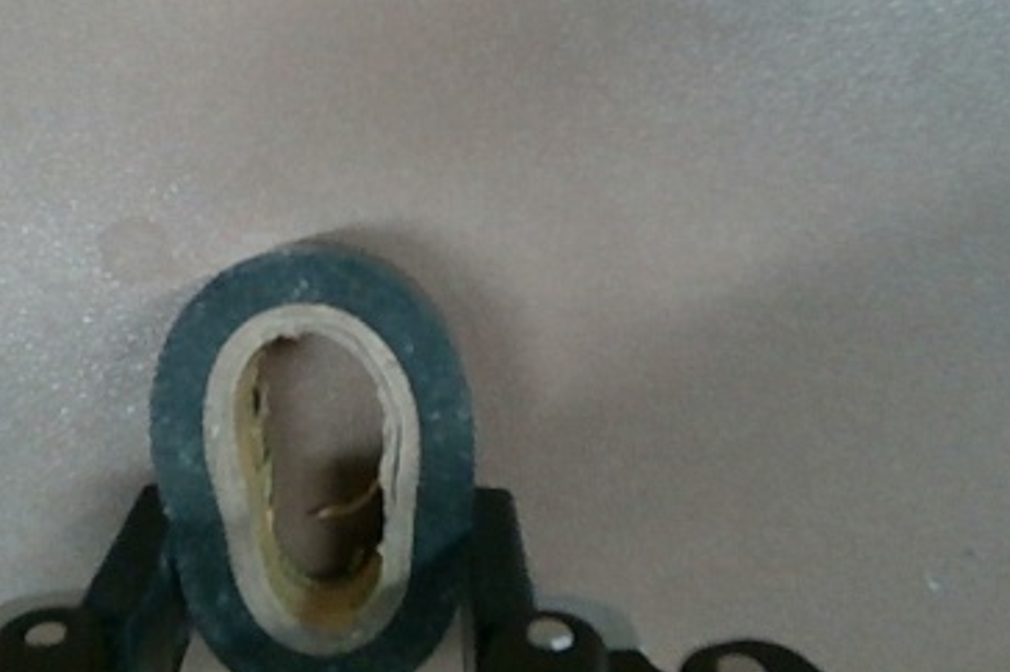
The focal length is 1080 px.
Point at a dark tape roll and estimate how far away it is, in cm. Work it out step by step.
Location: (312, 651)
Opposite edges: (156, 474), (473, 474)
Size in the image = 473 − 156 = 317 px
Physical size ≈ 4.2 cm
Depth = focal length × physical size ÷ size in the image = 1080 × 4.2 ÷ 317 = 14.3 cm
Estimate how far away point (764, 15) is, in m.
0.156
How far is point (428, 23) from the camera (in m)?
0.156
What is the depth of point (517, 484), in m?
0.155
